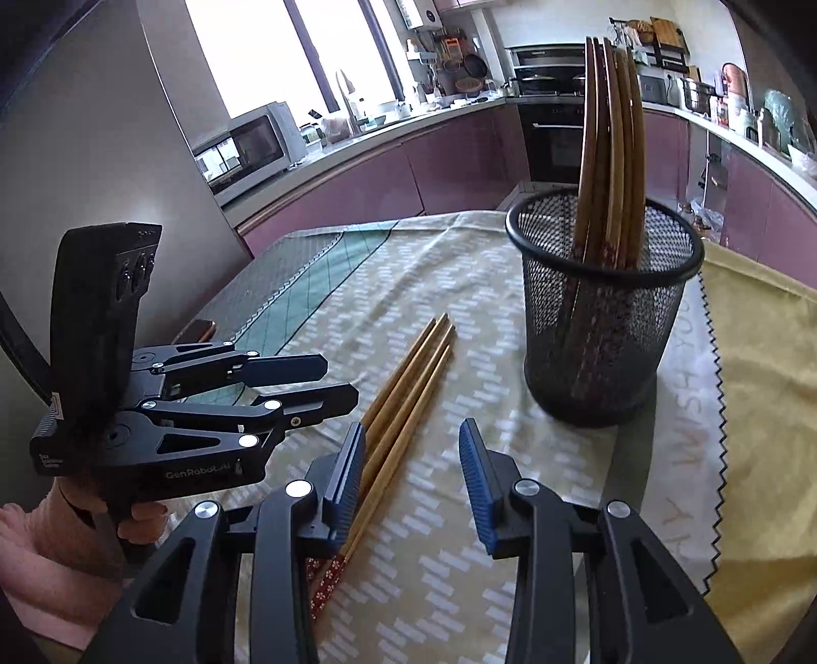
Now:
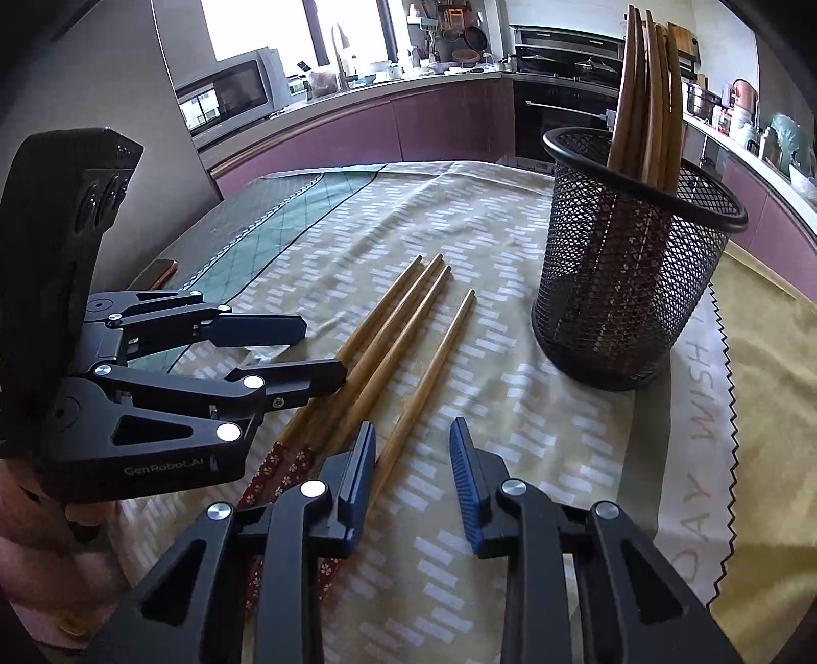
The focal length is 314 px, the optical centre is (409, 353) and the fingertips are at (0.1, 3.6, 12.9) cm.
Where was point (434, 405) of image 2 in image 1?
[438, 450]
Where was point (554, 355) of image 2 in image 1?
[542, 399]
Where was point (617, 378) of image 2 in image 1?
[599, 416]
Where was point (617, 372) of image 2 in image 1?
[598, 410]
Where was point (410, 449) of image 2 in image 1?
[417, 486]
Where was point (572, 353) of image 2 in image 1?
[556, 397]
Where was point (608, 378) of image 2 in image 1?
[591, 417]
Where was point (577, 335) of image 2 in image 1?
[558, 382]
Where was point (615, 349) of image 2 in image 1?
[590, 393]
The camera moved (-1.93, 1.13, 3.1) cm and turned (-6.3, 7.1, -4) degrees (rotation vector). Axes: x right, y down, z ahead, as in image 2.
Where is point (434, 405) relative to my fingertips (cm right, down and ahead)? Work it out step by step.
In image 1: (438, 450)
Lens distortion: small
Without the rotation = (438, 450) rotated by (6.3, -7.1, 4) degrees = (393, 413)
Shift in x = 393 - 434 = -41 px
Pixels from centre = 393 - 409 = -16 px
Depth = (focal length × move right - pixels from centre × move ahead) / shift = (314 × (-1.93) - (-16) × 3.1) / (-41) = (-606.02 - (-49.6)) / (-41) = -556.42 / (-41) = 13.6 cm
Right of the camera = (x - centre x) × depth / focal length = (434 - 409) × 13.6 / 314 = 1.1 cm
Down from the camera = (y - centre y) × depth / focal length = (405 - 353) × 13.6 / 314 = 2.3 cm
Offset = (right, down, depth) - fingertips = (1.1, 2.3, 13.6) - (0.1, 3.6, 12.9) = (1.0, -1.3, 0.7) cm
Between the fingers? maybe
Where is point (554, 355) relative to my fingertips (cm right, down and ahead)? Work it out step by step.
In image 1: (542, 399)
Lens distortion: small
Without the rotation = (542, 399) rotated by (6.3, -7.1, 4) degrees = (495, 370)
Shift in x = 495 - 554 = -59 px
Pixels from centre = 495 - 409 = 86 px
Depth = (focal length × move right - pixels from centre × move ahead) / shift = (314 × (-1.93) - 86 × 3.1) / (-59) = (-606.02 - 266.6) / (-59) = -872.62 / (-59) = 14.8 cm
Right of the camera ≈ 7.4 cm
Down from the camera ≈ 0.1 cm
Offset = (right, down, depth) - fingertips = (7.4, 0.1, 14.8) - (0.1, 3.6, 12.9) = (7.3, -3.5, 1.9) cm
Between the fingers? no
